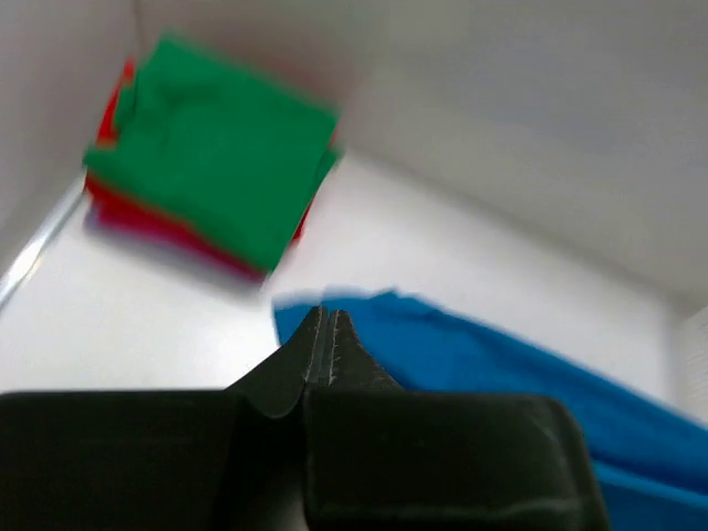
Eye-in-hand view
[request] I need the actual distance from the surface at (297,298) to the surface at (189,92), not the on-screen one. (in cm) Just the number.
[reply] 26.6
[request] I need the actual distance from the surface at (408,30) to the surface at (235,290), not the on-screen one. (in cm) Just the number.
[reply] 36.5
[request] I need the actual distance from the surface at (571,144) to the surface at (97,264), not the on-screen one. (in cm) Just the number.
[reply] 60.2
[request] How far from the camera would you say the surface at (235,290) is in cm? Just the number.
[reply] 53.4
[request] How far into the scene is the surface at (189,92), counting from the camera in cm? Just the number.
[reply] 46.4
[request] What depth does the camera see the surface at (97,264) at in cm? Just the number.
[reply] 49.7
